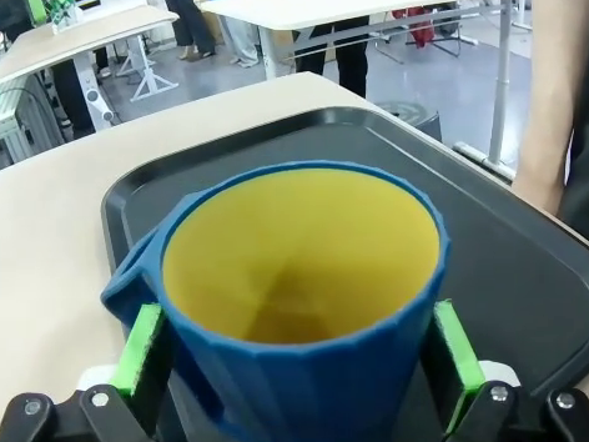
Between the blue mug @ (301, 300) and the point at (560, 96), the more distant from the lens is the point at (560, 96).
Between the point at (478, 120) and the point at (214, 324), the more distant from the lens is the point at (478, 120).
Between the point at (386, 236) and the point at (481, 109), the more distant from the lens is the point at (481, 109).
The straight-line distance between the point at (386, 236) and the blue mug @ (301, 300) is four centimetres.
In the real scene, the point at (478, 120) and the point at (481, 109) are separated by fifteen centimetres, point to point.
